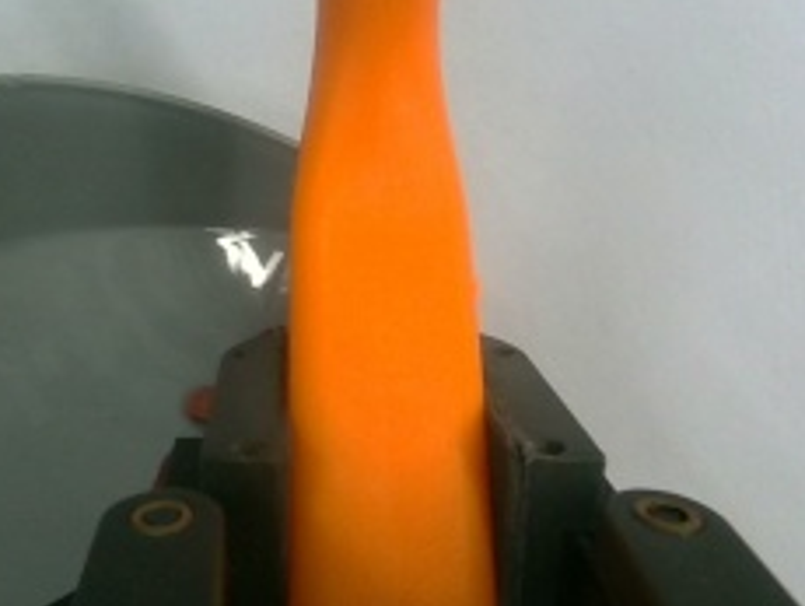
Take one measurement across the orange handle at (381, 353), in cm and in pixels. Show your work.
True span ≈ 2.2 cm
Edge pixels: (292, 353), (477, 353)
Span in pixels = 477 - 292 = 185 px
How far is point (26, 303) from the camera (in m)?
0.17
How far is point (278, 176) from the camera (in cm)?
15.8
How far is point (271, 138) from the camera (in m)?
0.15
